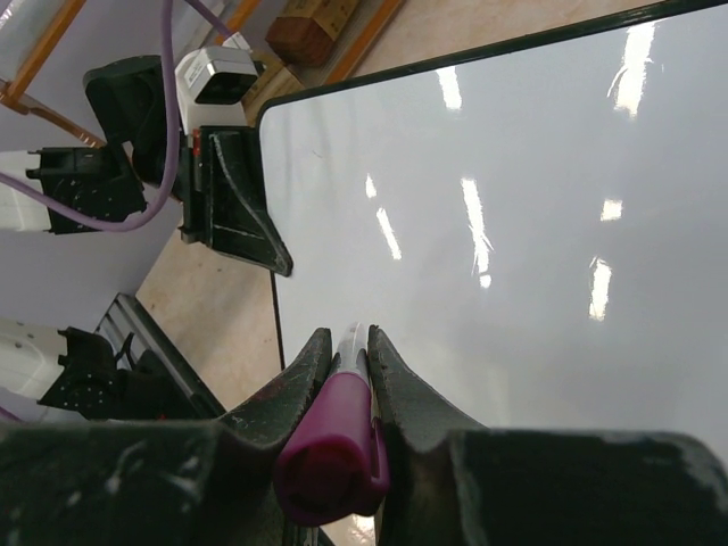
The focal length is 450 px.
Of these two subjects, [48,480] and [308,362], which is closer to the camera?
[48,480]

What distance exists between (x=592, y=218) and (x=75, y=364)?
51.7cm

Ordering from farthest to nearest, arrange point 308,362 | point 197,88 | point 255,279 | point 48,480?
point 255,279 > point 197,88 > point 308,362 > point 48,480

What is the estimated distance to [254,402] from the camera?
88 millimetres

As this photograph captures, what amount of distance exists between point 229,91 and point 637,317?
12.36 inches

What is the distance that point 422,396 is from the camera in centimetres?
9.1

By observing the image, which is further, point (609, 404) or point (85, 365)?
point (85, 365)

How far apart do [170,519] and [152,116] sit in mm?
408

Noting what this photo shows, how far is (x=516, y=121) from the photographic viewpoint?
21.0 cm

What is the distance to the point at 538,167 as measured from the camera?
0.677ft

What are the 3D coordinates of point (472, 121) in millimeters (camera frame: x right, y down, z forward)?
(55, -79, 226)

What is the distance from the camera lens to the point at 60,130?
67.8 centimetres

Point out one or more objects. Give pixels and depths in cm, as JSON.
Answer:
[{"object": "whiteboard", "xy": [512, 228], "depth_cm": 21.9}, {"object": "marker", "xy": [332, 456], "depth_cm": 6.0}]

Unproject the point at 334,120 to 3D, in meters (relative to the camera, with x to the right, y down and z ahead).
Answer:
(-0.019, -0.103, 0.293)

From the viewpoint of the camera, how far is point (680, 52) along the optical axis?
163 millimetres

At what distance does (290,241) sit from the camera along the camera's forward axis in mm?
347

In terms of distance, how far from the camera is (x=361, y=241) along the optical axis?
29.6 cm

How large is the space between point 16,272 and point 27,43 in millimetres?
378
